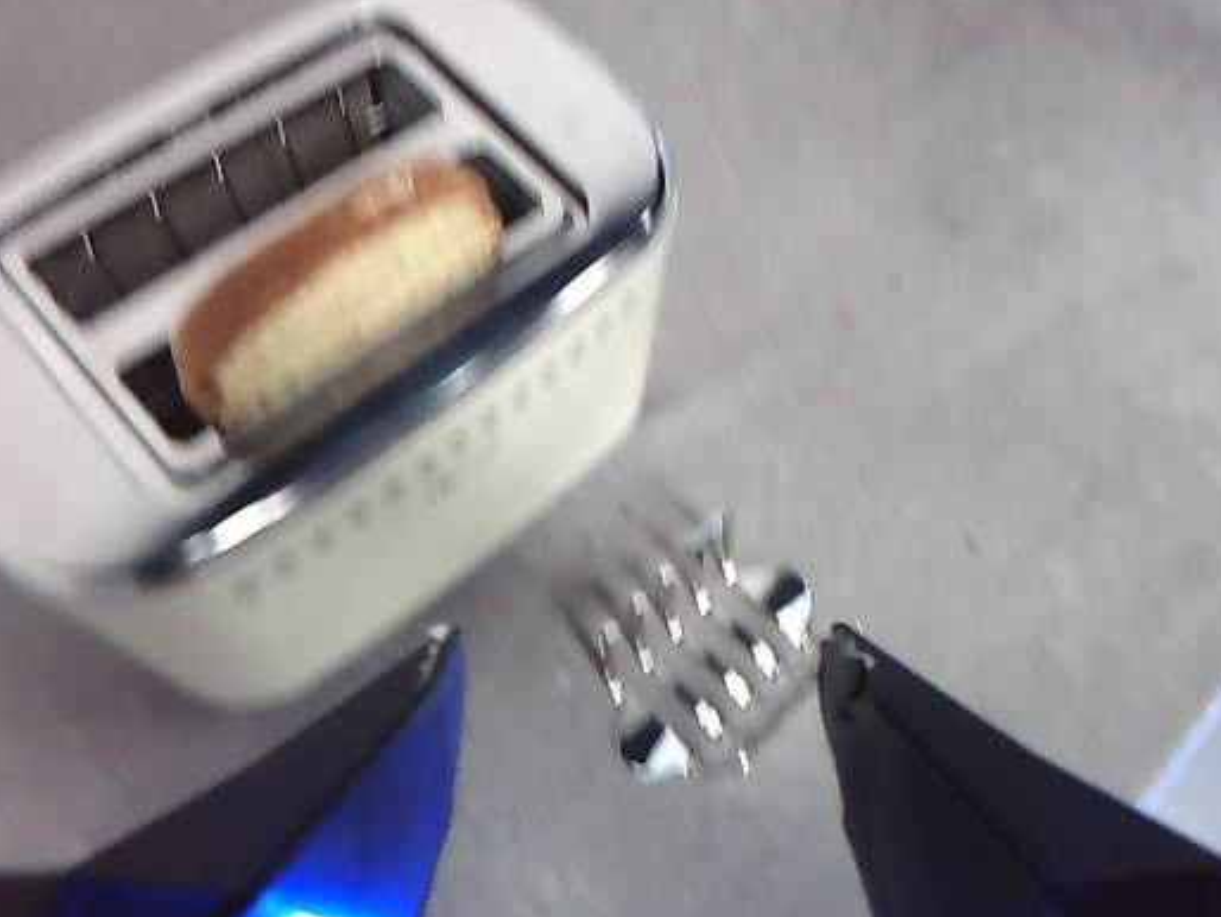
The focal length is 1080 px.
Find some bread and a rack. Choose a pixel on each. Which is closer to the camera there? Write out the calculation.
Bread: at (336, 293), depth ≈ 30.8 cm
Rack: at (694, 637), depth ≈ 49.1 cm
Depths: 30.8 < 49.1
Answer: bread
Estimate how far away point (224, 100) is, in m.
0.375
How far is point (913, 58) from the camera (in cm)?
64.7
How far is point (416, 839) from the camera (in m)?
0.083
